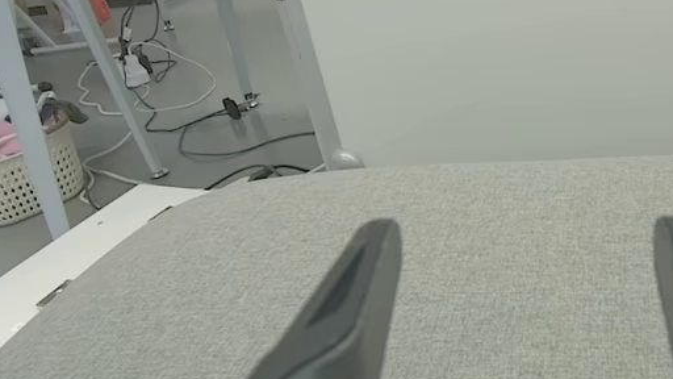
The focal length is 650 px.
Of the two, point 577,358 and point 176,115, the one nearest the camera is point 577,358.
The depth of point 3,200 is 54.5 in.
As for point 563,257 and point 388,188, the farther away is point 388,188.
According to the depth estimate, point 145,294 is 15.5 in from the camera.
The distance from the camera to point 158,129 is 67.8 in.
